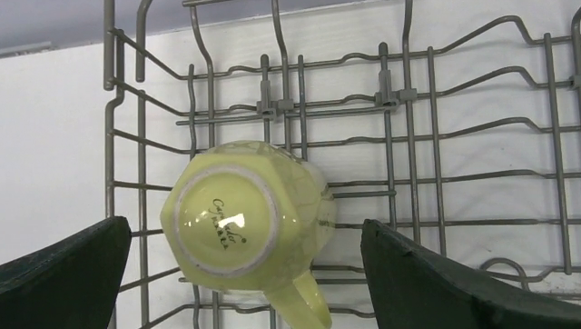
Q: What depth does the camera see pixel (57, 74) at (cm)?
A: ~33.3cm
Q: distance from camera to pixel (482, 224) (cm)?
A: ~26.0cm
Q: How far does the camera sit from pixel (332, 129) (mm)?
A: ~284mm
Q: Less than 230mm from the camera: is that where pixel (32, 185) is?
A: Nope
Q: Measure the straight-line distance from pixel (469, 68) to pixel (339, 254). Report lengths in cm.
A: ~15.2cm
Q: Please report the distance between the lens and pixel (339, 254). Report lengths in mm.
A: ~273mm
